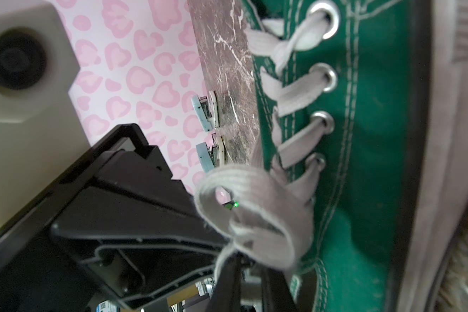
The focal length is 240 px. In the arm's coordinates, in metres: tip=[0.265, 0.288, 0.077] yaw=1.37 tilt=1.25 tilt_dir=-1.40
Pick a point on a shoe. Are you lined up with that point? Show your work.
Shoe: at (389, 6)
Spot straight below the gripper: (328, 227)
Gap right in the picture ≈ -0.015 m (measured in the arm's xy plane; from this camera angle, the point appears right of the landing spot)
Gap up in the picture ≈ 0.082 m
Picture right, in the arm's axes = (cos(yaw), sin(yaw)) = (cos(1.37), sin(1.37)) = (0.199, 0.980)
Picture up, in the arm's axes = (-sin(yaw), cos(yaw)) = (-0.980, 0.199)
Move = gap right * picture right + gap up * picture up = -0.015 * (0.199, 0.980) + 0.082 * (-0.980, 0.199) = (-0.083, 0.002) m
Goal = tip + move = (0.265, 0.288) + (-0.083, 0.002) = (0.182, 0.290) m
Distance to move = sqrt((-0.083)^2 + 0.002^2) = 0.083 m
Lined up (within 0.02 m)? 0.083 >= 0.02, so no
